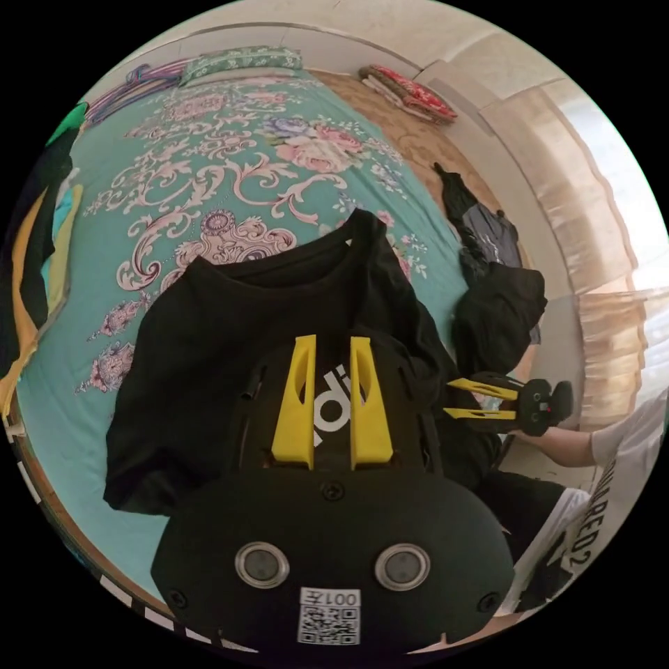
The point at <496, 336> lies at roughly 35.7 cm from the camera.
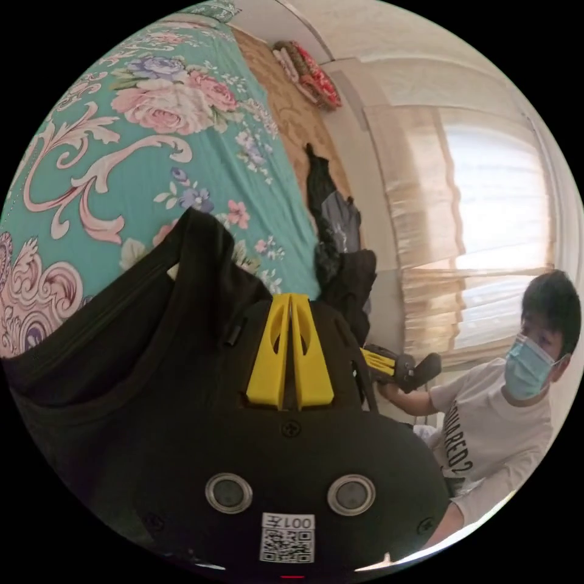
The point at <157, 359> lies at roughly 10.5 cm from the camera.
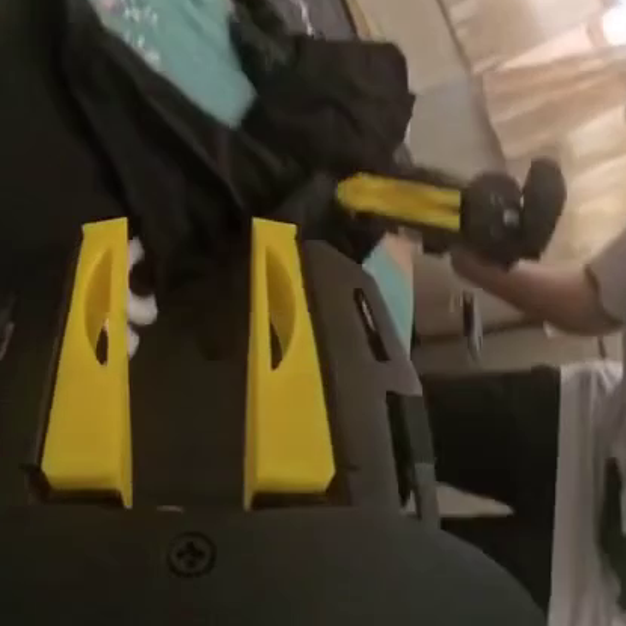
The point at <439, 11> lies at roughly 123.5 cm from the camera.
